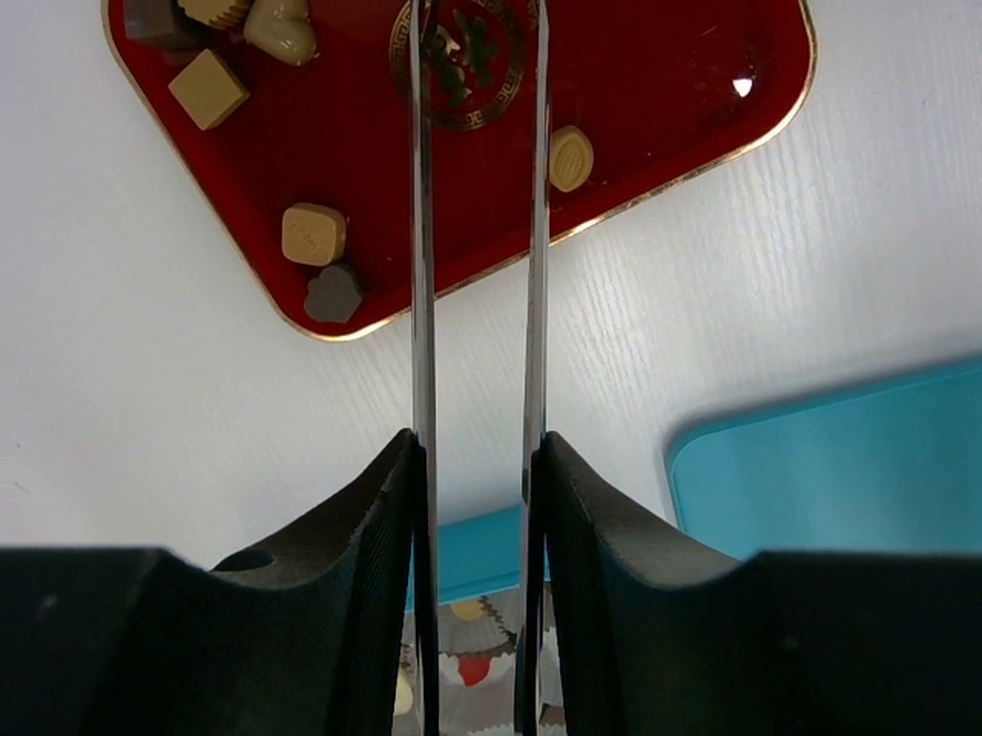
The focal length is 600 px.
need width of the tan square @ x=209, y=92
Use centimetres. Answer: roughly 2.5 cm
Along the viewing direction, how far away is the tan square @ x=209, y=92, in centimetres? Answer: Roughly 23.9 cm.
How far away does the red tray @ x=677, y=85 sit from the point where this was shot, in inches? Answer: The camera is 9.4 in from the red tray @ x=677, y=85.
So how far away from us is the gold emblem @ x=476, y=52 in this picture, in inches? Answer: Estimated at 9.4 in.
